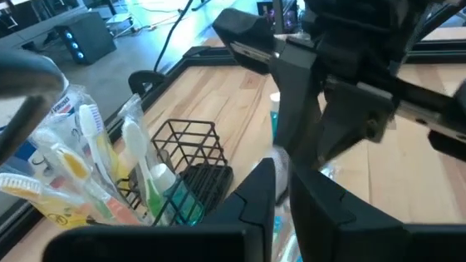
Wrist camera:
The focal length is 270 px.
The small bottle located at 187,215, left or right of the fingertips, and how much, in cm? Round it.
Left by 9 centimetres.

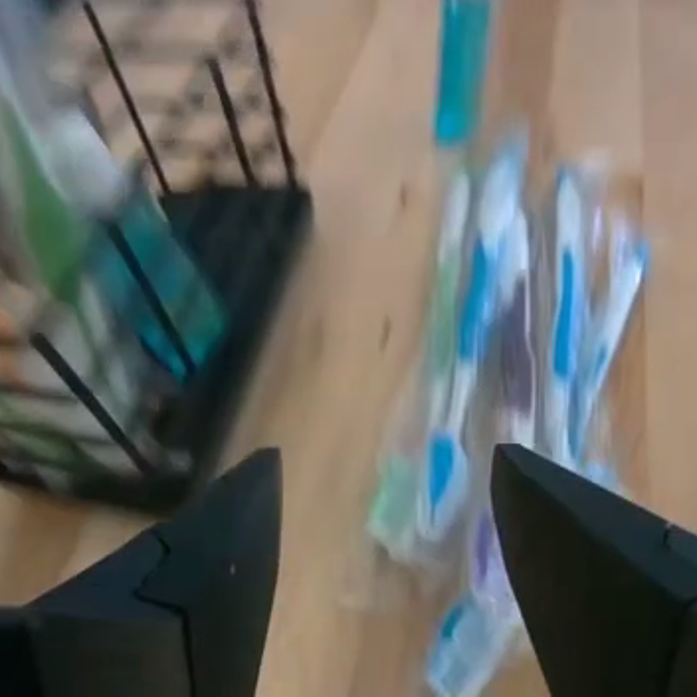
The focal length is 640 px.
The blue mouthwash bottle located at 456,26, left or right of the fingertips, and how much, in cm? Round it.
Right by 4 centimetres.

